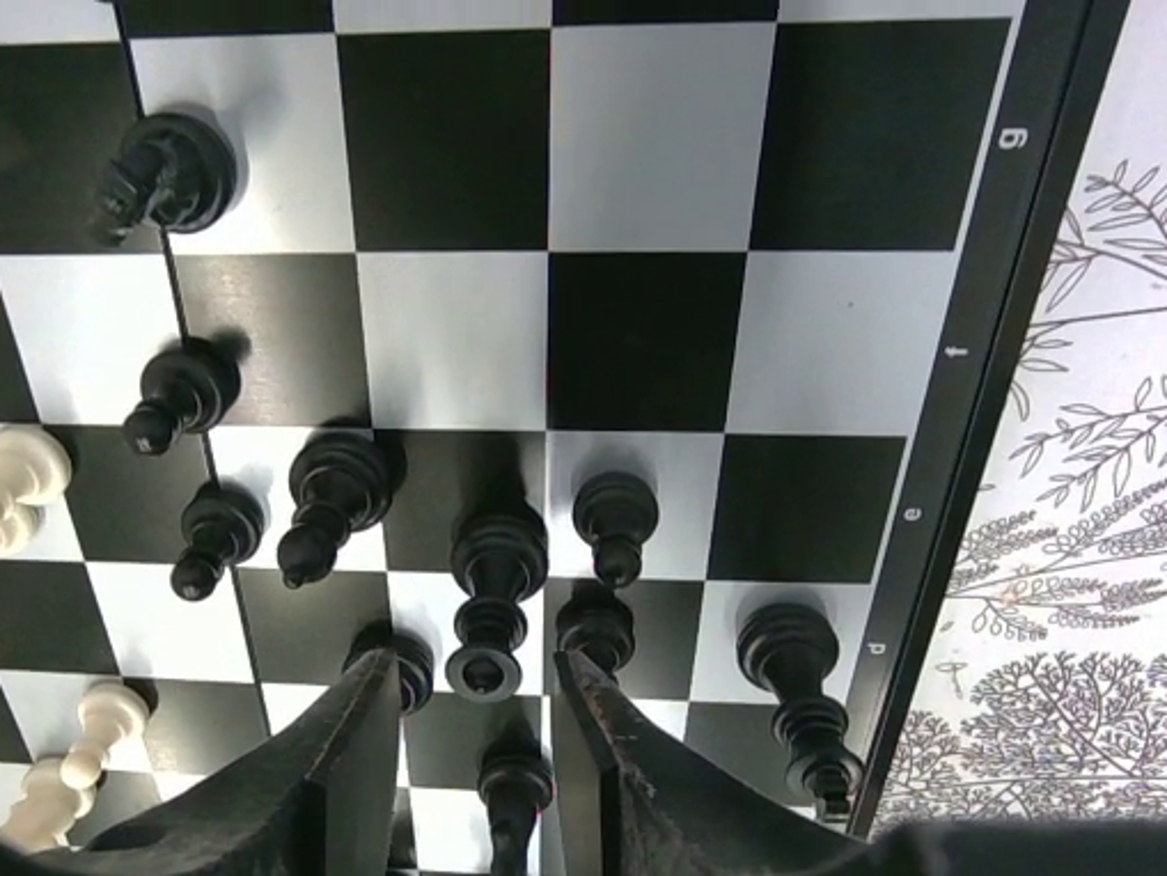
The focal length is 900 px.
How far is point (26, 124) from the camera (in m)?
0.14
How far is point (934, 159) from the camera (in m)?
0.13
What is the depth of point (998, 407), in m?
0.15
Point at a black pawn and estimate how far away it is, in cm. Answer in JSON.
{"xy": [615, 510], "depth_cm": 16.2}
